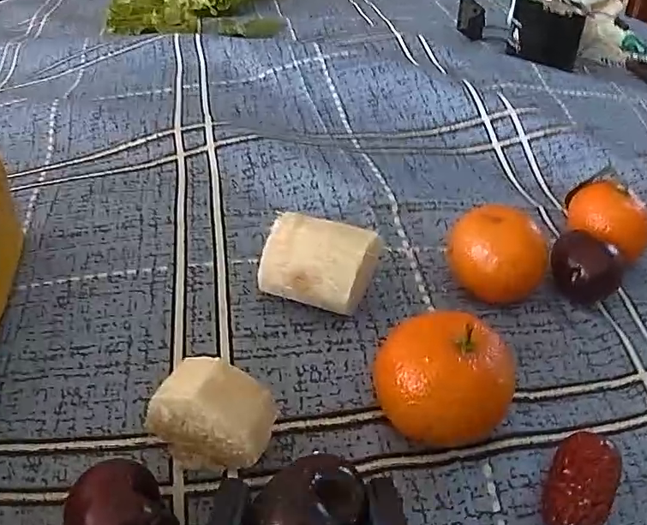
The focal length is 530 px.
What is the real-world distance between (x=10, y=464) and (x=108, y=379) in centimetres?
4.0

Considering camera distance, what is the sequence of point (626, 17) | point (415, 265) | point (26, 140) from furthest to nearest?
point (626, 17), point (26, 140), point (415, 265)

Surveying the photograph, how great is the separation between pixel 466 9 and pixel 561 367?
33.0 cm

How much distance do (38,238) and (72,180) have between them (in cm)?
4.2

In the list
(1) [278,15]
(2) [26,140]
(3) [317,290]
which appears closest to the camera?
(3) [317,290]

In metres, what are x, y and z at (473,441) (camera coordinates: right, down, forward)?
(0.039, 0.045, 0.127)

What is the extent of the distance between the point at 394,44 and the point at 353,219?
0.660 feet

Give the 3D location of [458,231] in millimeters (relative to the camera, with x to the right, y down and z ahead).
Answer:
(45, -11, 174)

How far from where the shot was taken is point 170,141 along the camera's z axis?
23.4 cm

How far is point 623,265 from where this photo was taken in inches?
6.84

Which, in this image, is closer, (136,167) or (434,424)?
(434,424)

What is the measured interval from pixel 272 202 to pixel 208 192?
0.028 metres

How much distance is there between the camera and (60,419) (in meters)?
0.135

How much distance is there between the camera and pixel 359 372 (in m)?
0.153

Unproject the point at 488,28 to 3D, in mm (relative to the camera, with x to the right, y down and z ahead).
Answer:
(144, -211, 418)

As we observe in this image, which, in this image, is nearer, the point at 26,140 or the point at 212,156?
the point at 212,156

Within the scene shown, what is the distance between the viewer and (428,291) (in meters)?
0.182

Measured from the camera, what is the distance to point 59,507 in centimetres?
11.5

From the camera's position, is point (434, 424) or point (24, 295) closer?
point (434, 424)

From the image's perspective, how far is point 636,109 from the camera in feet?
1.052

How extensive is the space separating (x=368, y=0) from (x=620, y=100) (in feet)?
0.825

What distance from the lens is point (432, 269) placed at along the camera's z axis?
0.190 metres

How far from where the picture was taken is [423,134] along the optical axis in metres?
0.261
